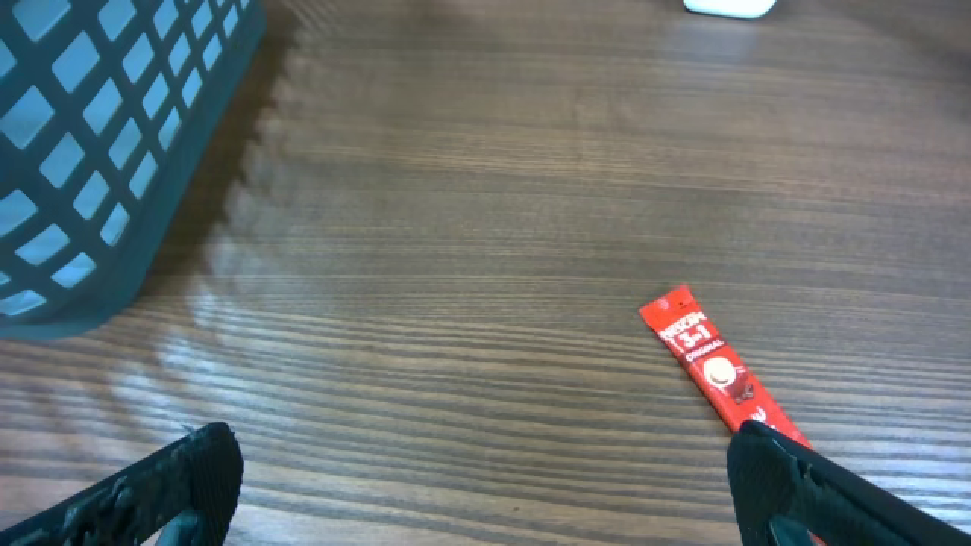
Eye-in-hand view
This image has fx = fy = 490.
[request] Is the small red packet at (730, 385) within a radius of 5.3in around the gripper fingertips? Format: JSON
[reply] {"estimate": false}
